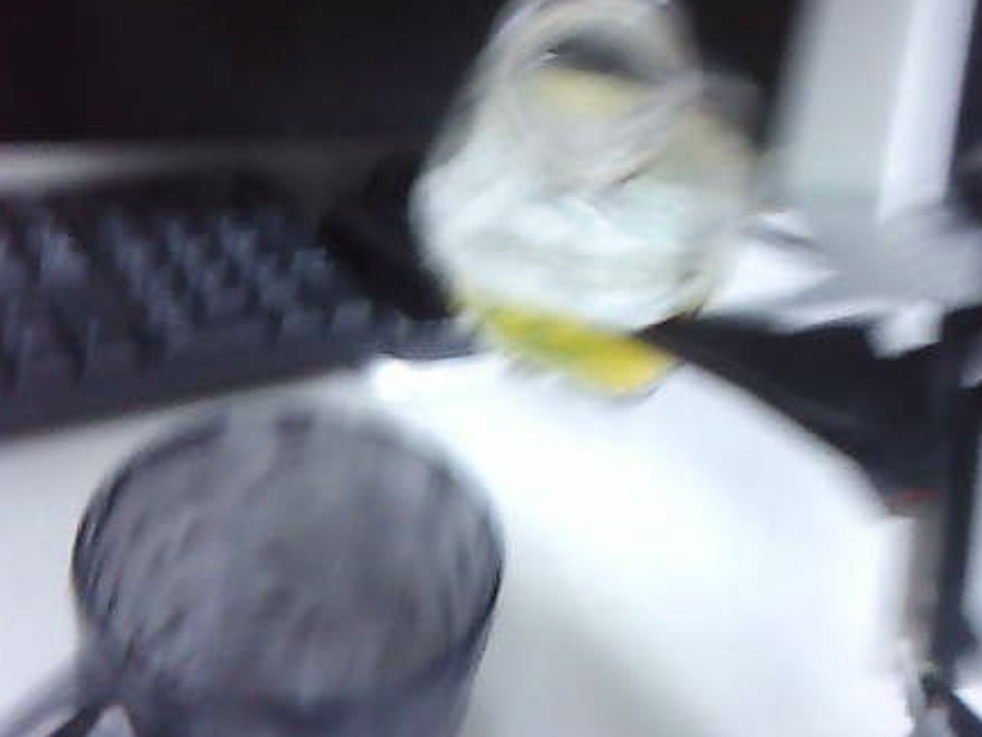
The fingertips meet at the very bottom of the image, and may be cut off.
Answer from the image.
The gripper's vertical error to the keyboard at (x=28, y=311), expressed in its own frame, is 0.084 meters down.
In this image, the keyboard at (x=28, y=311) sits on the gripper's left.
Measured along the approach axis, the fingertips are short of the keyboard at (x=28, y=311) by 0.226 meters.
